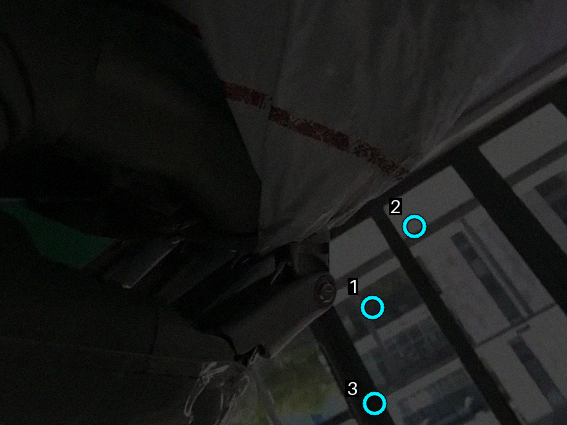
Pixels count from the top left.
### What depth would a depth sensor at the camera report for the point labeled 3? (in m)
Roughly 1.86 m.

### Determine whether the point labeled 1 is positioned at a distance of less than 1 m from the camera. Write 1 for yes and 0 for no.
0

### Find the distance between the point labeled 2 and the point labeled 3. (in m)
Roughly 0.87 m.

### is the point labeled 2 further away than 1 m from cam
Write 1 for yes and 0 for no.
1

